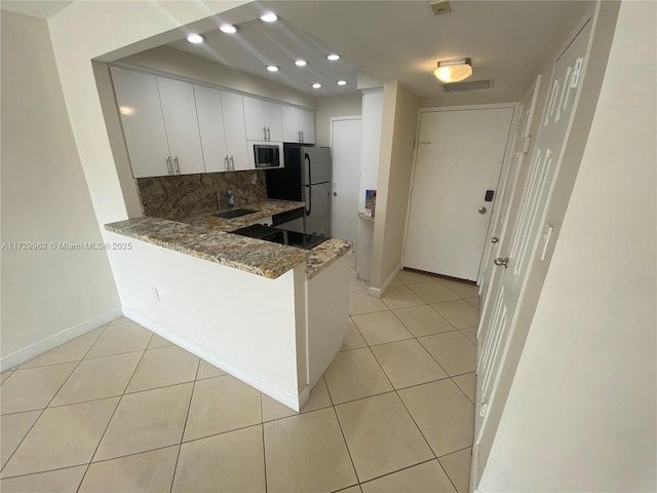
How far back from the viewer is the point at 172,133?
239 cm

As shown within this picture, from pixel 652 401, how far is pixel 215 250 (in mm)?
1759

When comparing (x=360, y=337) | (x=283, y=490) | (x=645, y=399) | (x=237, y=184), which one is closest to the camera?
(x=645, y=399)

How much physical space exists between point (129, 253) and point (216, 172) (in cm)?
121

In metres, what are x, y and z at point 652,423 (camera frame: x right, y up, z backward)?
(1.03, -0.57, -0.85)

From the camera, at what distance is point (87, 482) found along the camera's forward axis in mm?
1282

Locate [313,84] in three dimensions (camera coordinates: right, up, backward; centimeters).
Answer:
(-19, 201, -331)

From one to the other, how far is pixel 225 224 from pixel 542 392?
2.52 meters

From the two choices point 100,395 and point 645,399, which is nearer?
point 645,399

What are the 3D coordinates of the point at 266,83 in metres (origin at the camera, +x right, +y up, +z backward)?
(-0.74, 1.93, -3.15)

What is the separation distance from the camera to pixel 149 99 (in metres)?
2.18

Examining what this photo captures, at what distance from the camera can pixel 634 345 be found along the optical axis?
0.79 m

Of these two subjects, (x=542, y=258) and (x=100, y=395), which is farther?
(x=100, y=395)

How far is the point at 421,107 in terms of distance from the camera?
2988 mm

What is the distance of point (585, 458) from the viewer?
3.09 ft

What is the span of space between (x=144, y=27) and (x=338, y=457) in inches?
99.0

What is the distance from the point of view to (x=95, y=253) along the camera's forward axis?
229 cm

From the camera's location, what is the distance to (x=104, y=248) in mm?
2322

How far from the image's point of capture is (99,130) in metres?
1.90

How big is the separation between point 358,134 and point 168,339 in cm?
346

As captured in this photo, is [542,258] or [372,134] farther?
[372,134]

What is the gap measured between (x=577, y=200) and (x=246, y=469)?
69.1 inches

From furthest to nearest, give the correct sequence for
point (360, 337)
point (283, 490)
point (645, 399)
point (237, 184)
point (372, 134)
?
point (237, 184)
point (372, 134)
point (360, 337)
point (283, 490)
point (645, 399)
